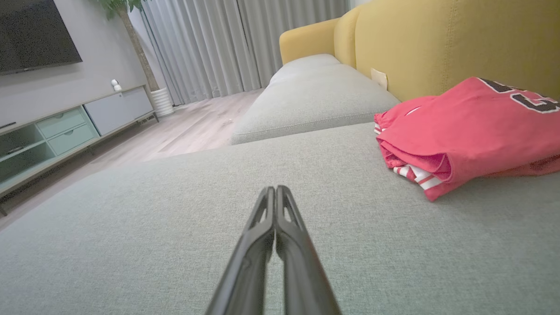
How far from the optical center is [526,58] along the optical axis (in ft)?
1.61

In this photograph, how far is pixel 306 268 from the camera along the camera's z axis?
0.06 meters

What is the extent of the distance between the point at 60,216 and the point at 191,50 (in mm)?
3957

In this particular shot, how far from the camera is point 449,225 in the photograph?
0.20 meters

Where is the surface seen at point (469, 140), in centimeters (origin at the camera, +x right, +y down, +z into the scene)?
(19.3, -1.7, 23.6)

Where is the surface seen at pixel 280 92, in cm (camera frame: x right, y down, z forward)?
(-0.1, -27.7, 101.1)

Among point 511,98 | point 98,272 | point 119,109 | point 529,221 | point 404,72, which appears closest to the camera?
point 529,221

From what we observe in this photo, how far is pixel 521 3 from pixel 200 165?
0.71m

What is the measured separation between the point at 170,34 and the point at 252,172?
418.3cm

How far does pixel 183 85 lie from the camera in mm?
3998

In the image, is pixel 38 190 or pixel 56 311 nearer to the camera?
pixel 56 311

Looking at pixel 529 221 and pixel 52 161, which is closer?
pixel 529 221

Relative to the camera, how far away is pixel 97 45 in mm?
2663

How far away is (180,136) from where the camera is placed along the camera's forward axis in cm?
217.9

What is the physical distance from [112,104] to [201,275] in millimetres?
2822

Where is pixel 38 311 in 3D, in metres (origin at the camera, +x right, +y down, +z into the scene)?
(-0.261, 0.164, 0.213)

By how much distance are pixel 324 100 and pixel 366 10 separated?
776 millimetres

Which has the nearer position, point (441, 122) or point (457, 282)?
point (457, 282)

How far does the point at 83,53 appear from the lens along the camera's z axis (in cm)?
246.6

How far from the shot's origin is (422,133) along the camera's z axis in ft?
0.93

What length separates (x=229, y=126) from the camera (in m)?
2.12

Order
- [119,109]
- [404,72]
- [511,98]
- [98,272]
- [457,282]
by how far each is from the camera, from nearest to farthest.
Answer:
[457,282], [98,272], [511,98], [404,72], [119,109]

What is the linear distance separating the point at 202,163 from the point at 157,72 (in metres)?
4.02
